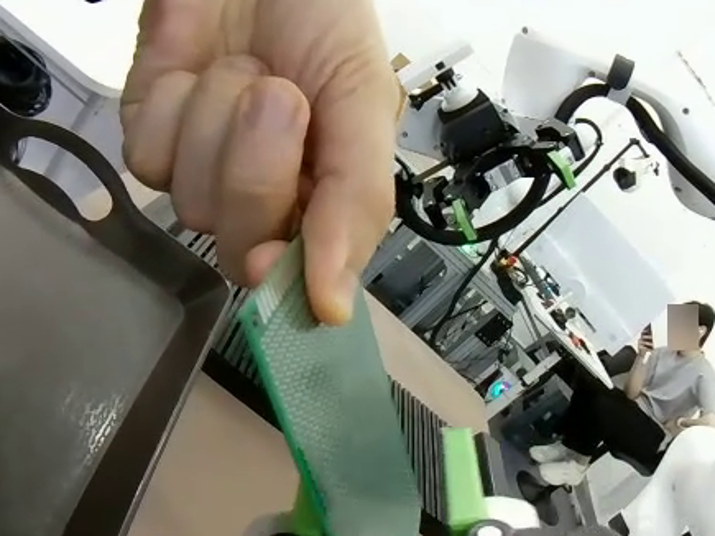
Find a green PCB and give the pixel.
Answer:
(344, 454)

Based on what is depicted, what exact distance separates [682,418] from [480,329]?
1.286 meters

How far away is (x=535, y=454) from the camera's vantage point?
10.304 feet

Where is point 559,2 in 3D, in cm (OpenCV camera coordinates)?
(130.0, -171.5, 343.5)

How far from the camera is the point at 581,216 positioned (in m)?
2.426

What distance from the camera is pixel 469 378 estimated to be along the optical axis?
9.278ft

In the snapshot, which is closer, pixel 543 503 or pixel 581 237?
pixel 581 237

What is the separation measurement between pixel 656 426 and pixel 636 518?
228.7 centimetres

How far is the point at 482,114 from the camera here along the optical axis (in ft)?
1.811

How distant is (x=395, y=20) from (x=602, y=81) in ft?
10.313

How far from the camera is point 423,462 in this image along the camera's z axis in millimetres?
577

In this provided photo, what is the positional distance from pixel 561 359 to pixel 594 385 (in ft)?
0.945

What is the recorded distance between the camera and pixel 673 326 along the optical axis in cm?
273.7

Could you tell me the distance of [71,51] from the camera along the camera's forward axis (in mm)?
720

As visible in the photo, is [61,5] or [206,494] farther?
[61,5]

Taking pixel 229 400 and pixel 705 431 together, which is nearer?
pixel 229 400

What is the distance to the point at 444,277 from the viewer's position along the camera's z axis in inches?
95.20

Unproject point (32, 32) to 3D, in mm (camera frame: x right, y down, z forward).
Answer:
(-439, -329, 687)
